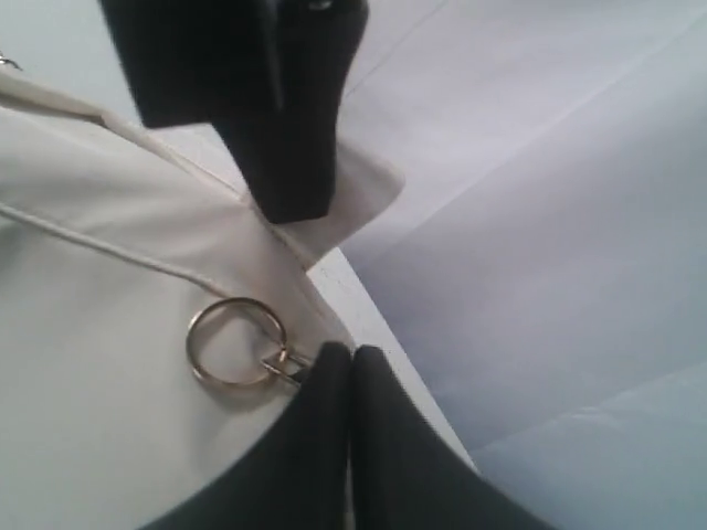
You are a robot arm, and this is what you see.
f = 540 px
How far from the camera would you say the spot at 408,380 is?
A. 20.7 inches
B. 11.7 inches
A. 20.7 inches
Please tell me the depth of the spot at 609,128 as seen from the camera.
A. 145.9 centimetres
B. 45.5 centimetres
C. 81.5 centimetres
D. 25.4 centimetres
B. 45.5 centimetres
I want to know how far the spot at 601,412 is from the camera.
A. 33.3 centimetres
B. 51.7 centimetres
B. 51.7 centimetres
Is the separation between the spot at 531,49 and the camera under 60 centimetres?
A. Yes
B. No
A. Yes
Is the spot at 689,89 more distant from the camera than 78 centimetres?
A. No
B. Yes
A. No
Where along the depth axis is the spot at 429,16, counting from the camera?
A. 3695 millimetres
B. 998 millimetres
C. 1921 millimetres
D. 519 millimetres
D. 519 millimetres
